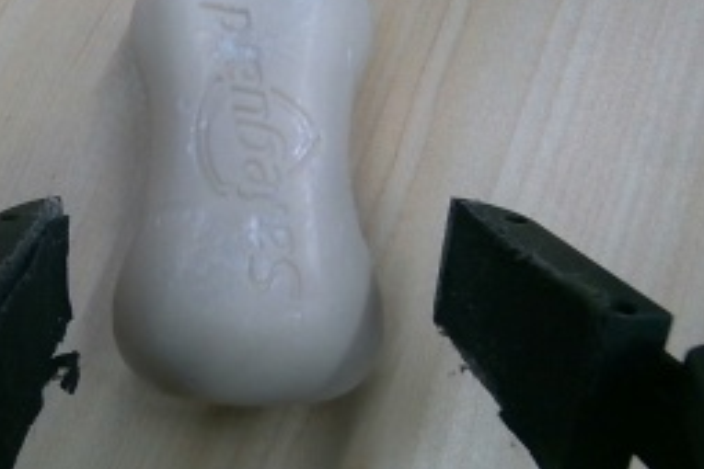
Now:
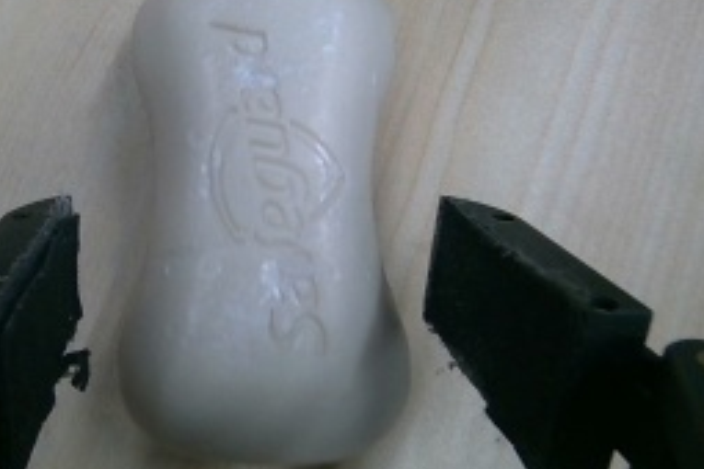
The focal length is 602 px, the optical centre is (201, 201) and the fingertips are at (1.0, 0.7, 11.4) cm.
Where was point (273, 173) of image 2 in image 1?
[254, 135]
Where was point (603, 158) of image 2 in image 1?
[575, 134]
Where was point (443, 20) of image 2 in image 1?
[423, 7]
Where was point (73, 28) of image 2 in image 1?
[80, 19]
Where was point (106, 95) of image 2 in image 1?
[110, 78]
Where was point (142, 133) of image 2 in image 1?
[142, 113]
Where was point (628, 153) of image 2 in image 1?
[599, 129]
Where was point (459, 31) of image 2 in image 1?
[438, 17]
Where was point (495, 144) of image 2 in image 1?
[473, 121]
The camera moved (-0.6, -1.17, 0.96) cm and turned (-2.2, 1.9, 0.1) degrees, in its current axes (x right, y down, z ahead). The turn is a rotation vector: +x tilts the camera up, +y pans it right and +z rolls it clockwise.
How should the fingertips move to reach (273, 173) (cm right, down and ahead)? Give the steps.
In image 1: (254, 135)
Lens distortion: small
With the camera's turn undone = (254, 135) rotated by (2.2, -1.9, -0.1) degrees = (234, 112)
Shift in y = 112 - 173 = -61 px
Pixels from centre = 112 - 201 = -89 px
Depth = (focal length × move down - pixels from centre × move ahead) / shift = (602 × (-1.17) - (-89) × 0.96) / (-61) = (-704.34 - (-85.44)) / (-61) = -618.9 / (-61) = 10.1 cm
Right of the camera = (x - centre x) × depth / focal length = (273 - 201) × 10.1 / 602 = 1.2 cm
Down from the camera = (y - centre y) × depth / focal length = (173 - 201) × 10.1 / 602 = -0.5 cm
Offset = (right, down, depth) - fingertips = (1.2, -0.5, 10.1) - (1.0, 0.7, 11.4) = (0.2, -1.2, -1.3) cm
Between the fingers? maybe
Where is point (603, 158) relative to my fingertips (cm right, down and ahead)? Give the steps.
In image 1: (575, 134)
Lens distortion: small
With the camera's turn undone = (575, 134) rotated by (2.2, -1.9, -0.1) degrees = (550, 111)
Shift in x = 550 - 603 = -53 px
Pixels from centre = 550 - 201 = 349 px
Depth = (focal length × move right - pixels from centre × move ahead) / shift = (602 × (-0.6) - 349 × 0.96) / (-53) = (-361.2 - 335.04) / (-53) = -696.24 / (-53) = 13.1 cm
Right of the camera = (x - centre x) × depth / focal length = (603 - 201) × 13.1 / 602 = 8.7 cm
Down from the camera = (y - centre y) × depth / focal length = (158 - 201) × 13.1 / 602 = -0.9 cm
Offset = (right, down, depth) - fingertips = (8.7, -0.9, 13.1) - (1.0, 0.7, 11.4) = (7.7, -1.6, 1.7) cm
Between the fingers? no
